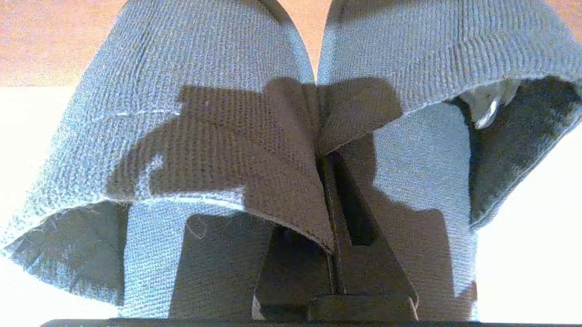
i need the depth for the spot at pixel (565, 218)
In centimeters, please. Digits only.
37.3

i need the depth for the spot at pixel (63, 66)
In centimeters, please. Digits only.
37.2

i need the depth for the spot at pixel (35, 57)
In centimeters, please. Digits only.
37.2

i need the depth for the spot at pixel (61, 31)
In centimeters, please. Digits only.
37.5

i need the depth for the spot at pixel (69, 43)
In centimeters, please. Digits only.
37.4

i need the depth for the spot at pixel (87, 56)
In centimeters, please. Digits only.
37.4

